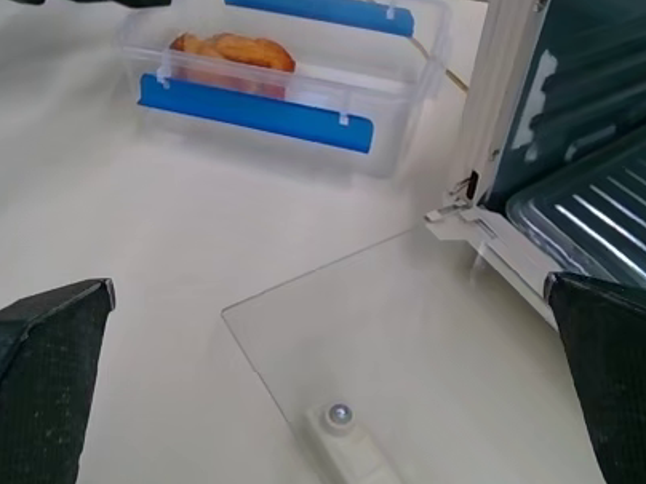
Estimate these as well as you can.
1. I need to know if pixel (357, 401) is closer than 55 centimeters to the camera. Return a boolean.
True
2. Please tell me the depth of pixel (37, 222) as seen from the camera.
Pixel (37, 222) has a depth from the camera of 35.9 centimeters.
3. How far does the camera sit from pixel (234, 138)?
The distance between the lens and pixel (234, 138) is 41.9 centimeters.
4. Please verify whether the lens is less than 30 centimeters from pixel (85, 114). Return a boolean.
False
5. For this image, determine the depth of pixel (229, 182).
The depth of pixel (229, 182) is 39.0 centimeters.
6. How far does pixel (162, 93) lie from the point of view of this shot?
Pixel (162, 93) appears at a camera distance of 37.6 centimeters.
